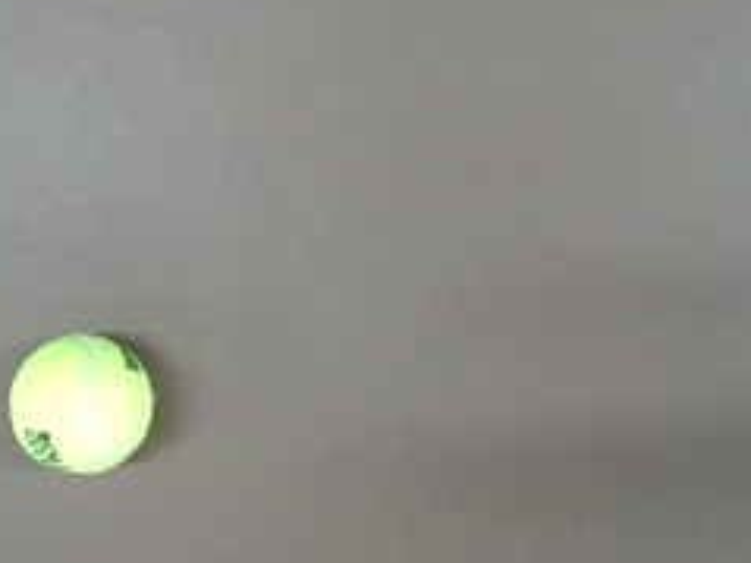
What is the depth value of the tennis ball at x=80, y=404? 578 mm, roughly.
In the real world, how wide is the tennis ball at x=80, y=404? Around 68 mm, I'd say.
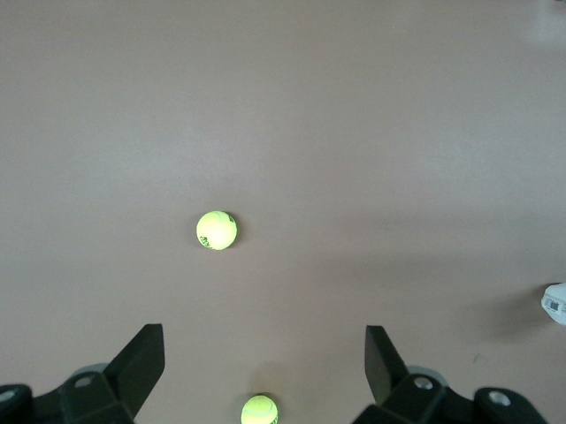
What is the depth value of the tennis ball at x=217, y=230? 582 mm, roughly.
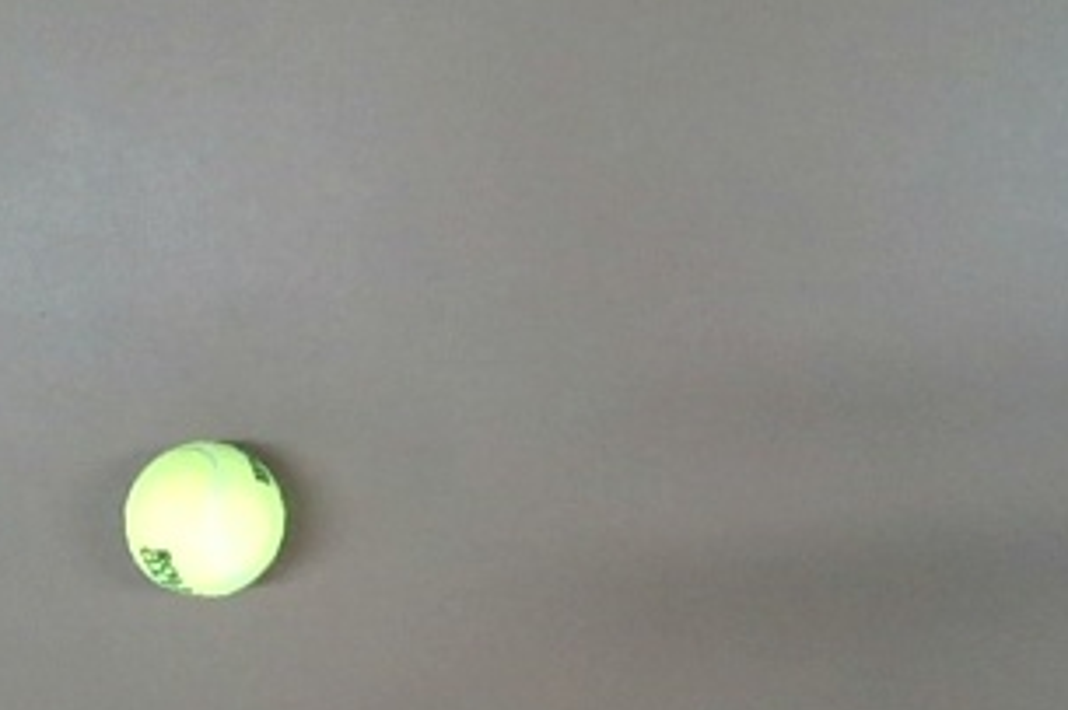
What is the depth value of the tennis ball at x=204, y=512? 578 mm, roughly.
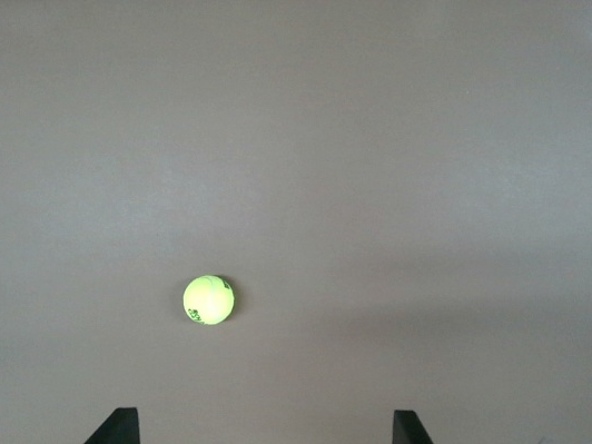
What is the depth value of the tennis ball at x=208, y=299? 579 mm, roughly.
